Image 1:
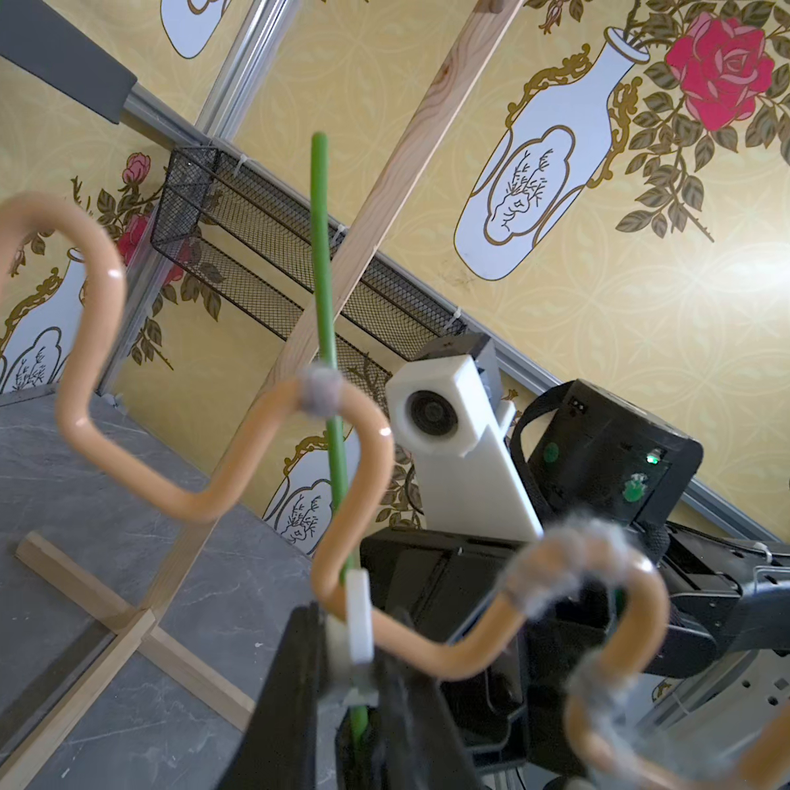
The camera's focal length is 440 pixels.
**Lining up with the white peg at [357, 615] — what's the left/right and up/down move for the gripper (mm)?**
3 to the right and 16 up

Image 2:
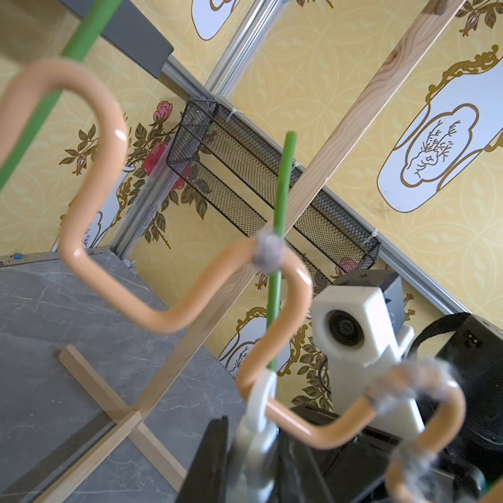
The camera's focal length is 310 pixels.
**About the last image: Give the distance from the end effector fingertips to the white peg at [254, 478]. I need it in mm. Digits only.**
17

